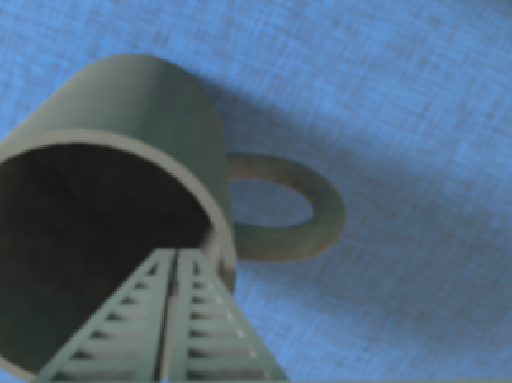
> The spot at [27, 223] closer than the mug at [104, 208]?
Yep
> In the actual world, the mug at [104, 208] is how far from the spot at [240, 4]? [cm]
Roughly 10.0 cm
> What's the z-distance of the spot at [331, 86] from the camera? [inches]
Roughly 9.2 in
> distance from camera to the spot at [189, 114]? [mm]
Roughly 173 mm
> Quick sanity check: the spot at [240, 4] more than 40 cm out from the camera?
Nope
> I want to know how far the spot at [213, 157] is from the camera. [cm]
Roughly 16.4 cm
